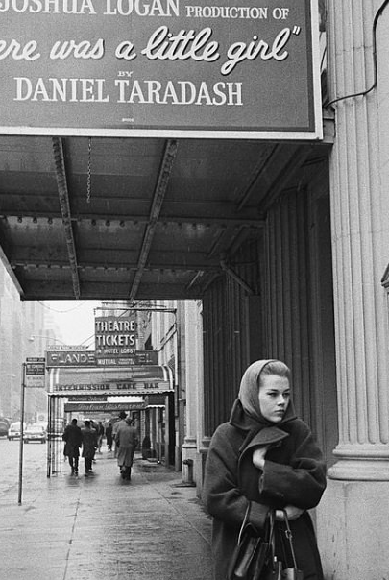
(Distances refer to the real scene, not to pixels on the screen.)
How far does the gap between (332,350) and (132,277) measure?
6909 mm

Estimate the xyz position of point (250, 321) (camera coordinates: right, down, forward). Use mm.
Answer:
(849, 477, 13584)

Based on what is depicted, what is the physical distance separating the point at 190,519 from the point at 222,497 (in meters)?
10.5

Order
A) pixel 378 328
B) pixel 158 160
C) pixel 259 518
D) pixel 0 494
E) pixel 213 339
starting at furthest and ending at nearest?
pixel 0 494
pixel 213 339
pixel 158 160
pixel 378 328
pixel 259 518

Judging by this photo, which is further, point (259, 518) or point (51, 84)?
point (51, 84)

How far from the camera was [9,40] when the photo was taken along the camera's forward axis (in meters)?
8.39

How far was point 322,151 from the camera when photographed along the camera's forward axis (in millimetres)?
9450

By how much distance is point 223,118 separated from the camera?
8.52 meters

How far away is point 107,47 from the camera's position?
852cm

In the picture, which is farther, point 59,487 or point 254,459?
point 59,487

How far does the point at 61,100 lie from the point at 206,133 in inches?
55.1

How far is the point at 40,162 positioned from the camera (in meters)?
10.3

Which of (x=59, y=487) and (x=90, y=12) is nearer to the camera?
(x=90, y=12)

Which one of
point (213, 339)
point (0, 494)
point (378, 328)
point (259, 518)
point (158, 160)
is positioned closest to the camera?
point (259, 518)

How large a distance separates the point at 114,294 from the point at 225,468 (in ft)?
48.1

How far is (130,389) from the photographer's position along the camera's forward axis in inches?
1212

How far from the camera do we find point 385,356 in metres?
8.19

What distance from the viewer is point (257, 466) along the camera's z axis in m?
3.62

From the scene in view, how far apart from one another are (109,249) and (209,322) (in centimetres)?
350

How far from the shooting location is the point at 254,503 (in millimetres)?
3567

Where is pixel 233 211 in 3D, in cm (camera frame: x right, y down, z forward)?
(54, -109, 1236)

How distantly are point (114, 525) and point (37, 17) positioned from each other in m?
7.87

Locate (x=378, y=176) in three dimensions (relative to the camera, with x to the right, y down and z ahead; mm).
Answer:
(1738, -1073, 8456)
